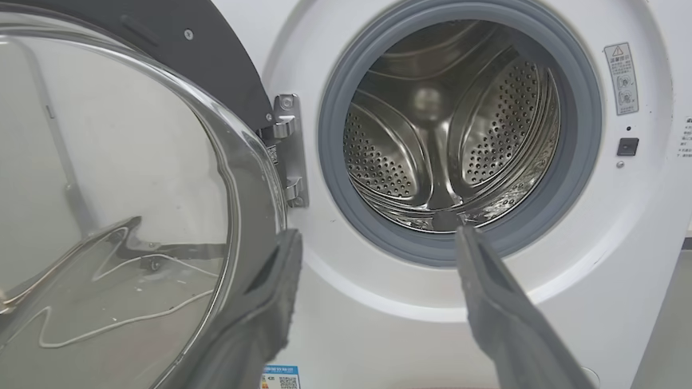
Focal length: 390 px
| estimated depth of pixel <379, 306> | 55.2 centimeters. |
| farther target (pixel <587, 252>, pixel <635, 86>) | Pixel <587, 252>. |
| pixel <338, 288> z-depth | 54.4 centimeters. |
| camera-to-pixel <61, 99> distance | 24.9 centimeters. |
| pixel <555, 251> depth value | 50.7 centimeters. |
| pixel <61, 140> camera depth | 25.5 centimeters. |
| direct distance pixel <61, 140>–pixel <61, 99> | 2.5 centimeters. |
